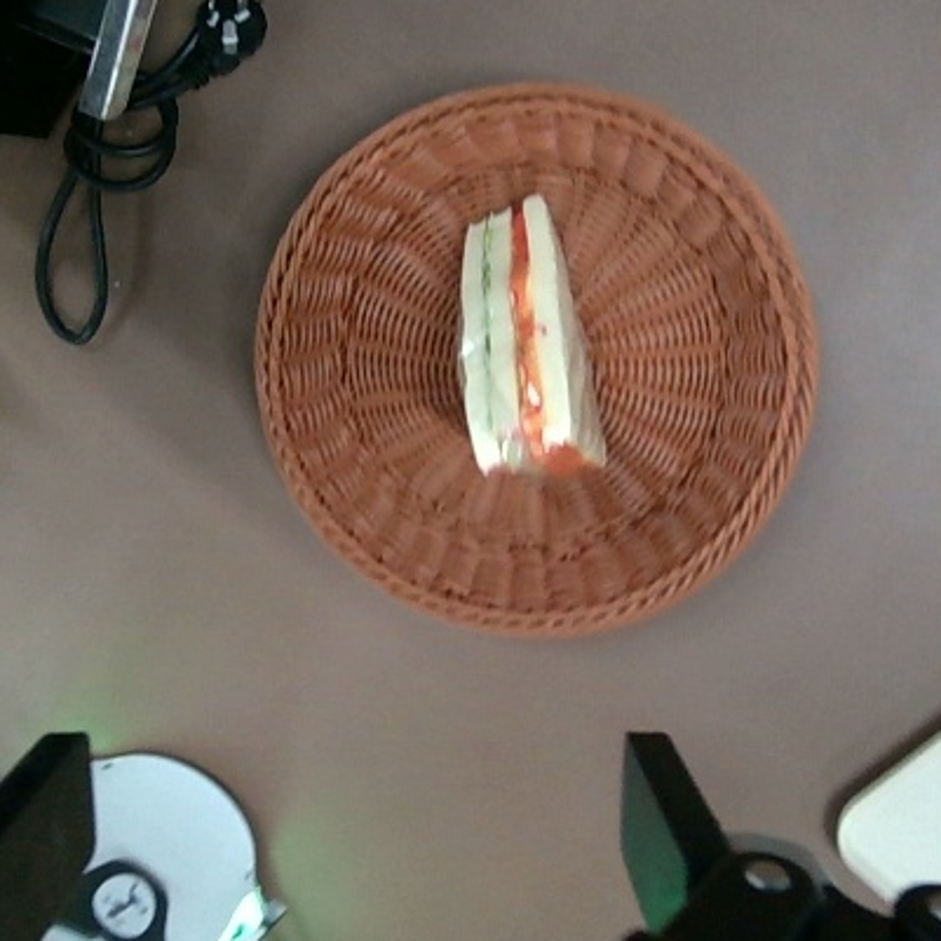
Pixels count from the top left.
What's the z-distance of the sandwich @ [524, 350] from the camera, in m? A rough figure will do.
0.43
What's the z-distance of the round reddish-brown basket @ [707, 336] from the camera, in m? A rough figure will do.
0.50
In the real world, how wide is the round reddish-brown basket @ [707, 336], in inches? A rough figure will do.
12
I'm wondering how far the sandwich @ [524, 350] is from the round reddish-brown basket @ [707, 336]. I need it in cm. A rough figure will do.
13
